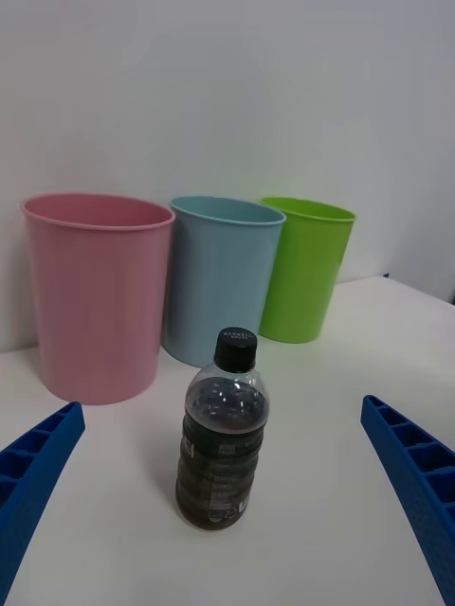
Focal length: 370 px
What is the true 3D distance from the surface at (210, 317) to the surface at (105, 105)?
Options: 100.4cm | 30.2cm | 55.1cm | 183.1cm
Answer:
30.2cm
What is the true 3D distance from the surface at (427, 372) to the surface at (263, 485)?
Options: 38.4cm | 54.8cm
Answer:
38.4cm
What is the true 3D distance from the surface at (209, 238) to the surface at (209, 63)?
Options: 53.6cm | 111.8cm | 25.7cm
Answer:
25.7cm
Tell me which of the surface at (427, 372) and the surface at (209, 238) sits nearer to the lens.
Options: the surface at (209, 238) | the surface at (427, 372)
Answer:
the surface at (209, 238)
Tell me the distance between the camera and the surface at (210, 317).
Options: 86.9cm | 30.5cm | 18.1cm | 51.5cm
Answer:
51.5cm
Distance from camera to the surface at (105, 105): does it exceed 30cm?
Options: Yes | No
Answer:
Yes
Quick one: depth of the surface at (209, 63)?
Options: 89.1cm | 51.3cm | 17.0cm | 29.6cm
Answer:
51.3cm
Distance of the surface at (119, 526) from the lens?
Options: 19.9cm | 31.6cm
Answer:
31.6cm
